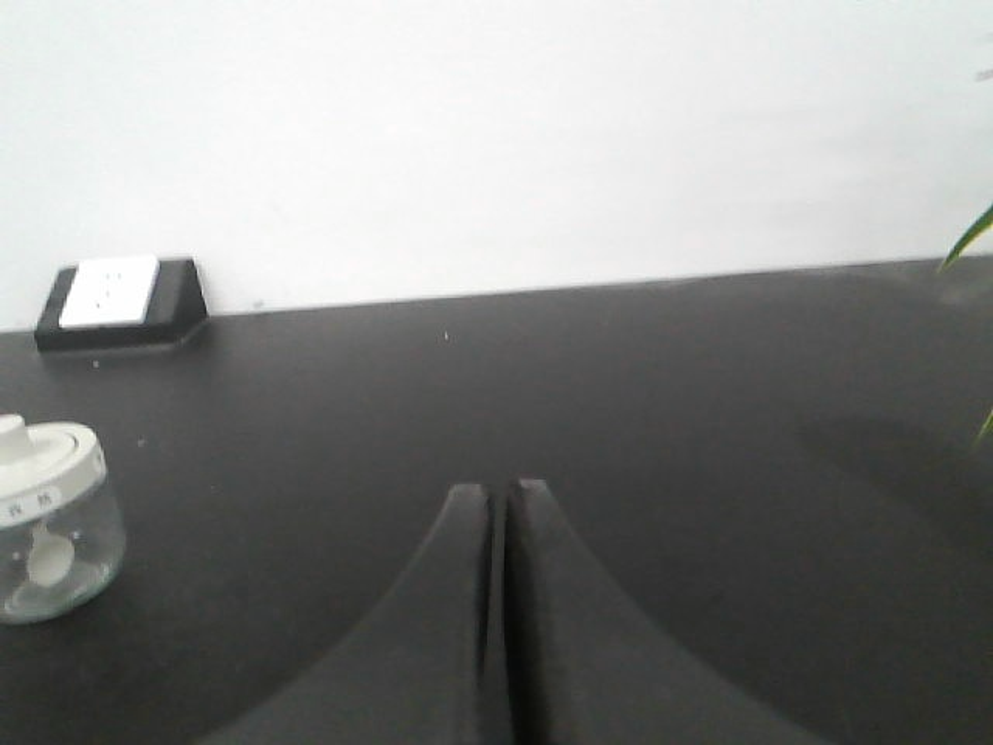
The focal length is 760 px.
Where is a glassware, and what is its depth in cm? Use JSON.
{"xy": [48, 520], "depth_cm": 38.1}
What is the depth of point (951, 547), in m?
0.405
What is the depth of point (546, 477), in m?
0.496
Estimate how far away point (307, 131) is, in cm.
80.0
